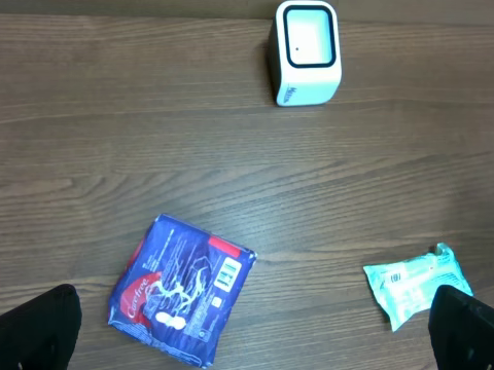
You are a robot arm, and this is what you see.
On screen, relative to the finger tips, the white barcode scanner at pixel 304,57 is higher.
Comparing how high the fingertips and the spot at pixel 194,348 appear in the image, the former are higher.
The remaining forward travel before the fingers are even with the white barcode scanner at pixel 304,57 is 16.2 inches.
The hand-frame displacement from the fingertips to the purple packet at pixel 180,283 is 2.8 inches to the left, 6.6 inches down and 7.6 inches forward.
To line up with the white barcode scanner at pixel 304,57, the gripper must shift right.
